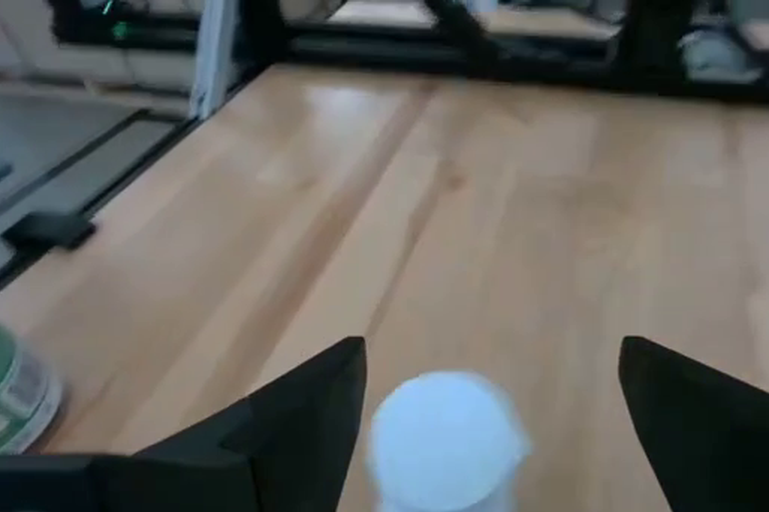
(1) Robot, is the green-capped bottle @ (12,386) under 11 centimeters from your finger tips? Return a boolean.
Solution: False
